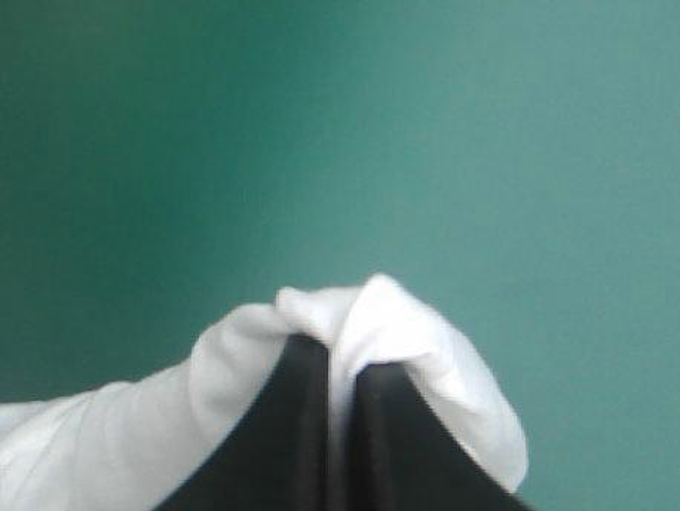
[request] what is distance of the point at (569, 287) to the camera
[reply] Roughly 29.1 centimeters.
[request] How far from the camera would you say the point at (17, 262) is?
[reply] Estimated at 29.7 centimeters.
[request] Depth to the point at (224, 213), please.
[reply] I'd estimate 30.0 centimeters.
[request] Estimate the camera's range to the point at (468, 158).
[reply] 30.1 centimeters from the camera.
